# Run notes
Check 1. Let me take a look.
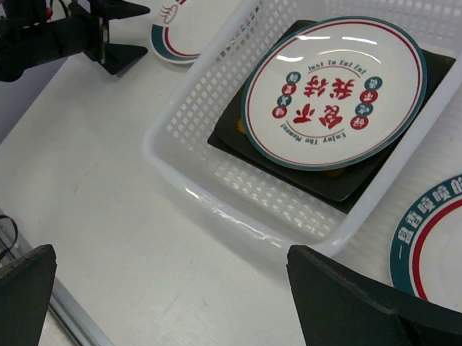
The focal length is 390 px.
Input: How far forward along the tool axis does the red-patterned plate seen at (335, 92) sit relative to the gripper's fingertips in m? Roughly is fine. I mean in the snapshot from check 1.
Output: 0.30 meters more.
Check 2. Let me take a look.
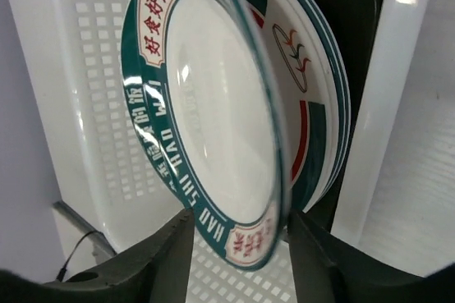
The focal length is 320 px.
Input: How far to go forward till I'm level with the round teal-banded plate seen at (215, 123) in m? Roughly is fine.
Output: Estimated 0.11 meters.
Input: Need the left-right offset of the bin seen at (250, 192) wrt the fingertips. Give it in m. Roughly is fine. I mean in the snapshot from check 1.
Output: About 0.10 meters right.
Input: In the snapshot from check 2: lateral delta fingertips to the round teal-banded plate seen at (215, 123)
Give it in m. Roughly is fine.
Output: It comes to 0.02 meters left.
